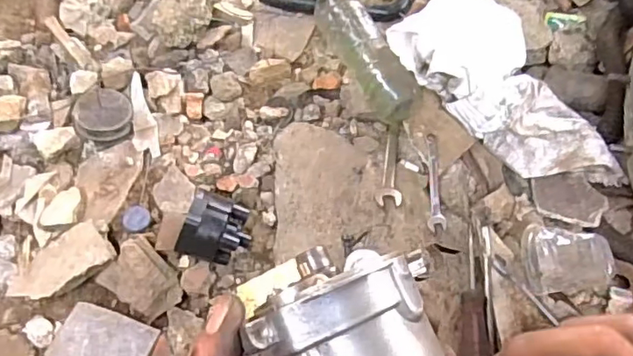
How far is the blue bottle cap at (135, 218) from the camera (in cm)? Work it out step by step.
Edges: (122, 218), (151, 218)
Actual span across the view ≈ 3.5 cm
Span in pixels = 151 − 122 = 29 px
Focal length ≈ 560 px
Distance from the camera = focal length × actual span / span in pixels = 560 × 3.5 / 29 = 67.6 cm
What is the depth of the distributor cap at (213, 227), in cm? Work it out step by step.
Edges: (229, 199), (205, 260)
Actual span across the view ≈ 7.3 cm
Span in pixels = √((229 − 205)² + (260 − 199)²) = 66 px
Distance from the camera = focal length × actual span / span in pixels = 560 × 7.3 / 66 = 61.9 cm
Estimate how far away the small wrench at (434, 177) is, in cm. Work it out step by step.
Edges: (433, 134), (435, 232)
Actual span across the view ≈ 11.7 cm
Span in pixels = √((435 − 433)² + (232 − 134)²) = 98 px
Distance from the camera = focal length × actual span / span in pixels = 560 × 11.7 / 98 = 66.9 cm
